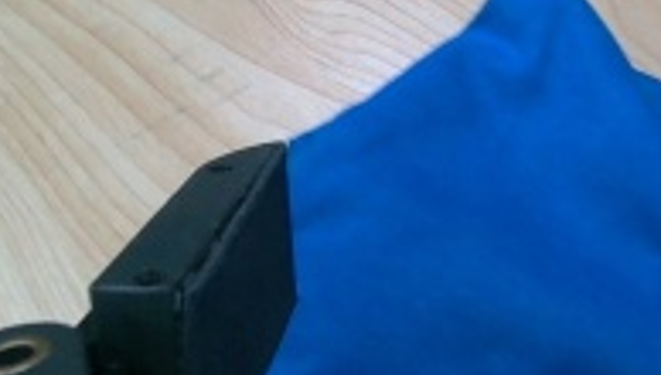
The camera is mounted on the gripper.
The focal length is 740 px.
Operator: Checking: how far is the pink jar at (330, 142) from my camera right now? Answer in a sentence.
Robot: The camera can't see the pink jar from here.
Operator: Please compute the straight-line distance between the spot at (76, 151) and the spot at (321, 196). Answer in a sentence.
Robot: The distance of the spot at (76, 151) from the spot at (321, 196) is about 2.7 inches.
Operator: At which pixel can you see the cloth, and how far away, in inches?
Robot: (536, 291), 7.1 inches
